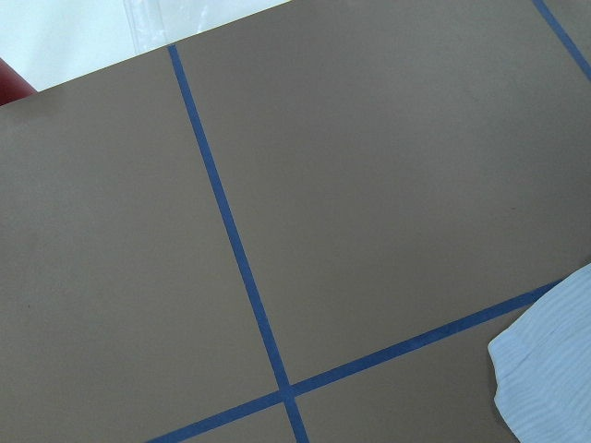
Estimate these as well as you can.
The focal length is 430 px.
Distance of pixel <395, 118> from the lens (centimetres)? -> roughly 44.2 cm
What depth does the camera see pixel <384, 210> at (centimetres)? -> roughly 41.3 cm
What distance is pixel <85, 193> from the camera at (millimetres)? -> roughly 445 mm
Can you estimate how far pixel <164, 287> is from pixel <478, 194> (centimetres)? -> roughly 31.2 cm
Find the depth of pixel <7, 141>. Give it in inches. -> roughly 18.5 in
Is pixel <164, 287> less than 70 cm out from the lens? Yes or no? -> yes
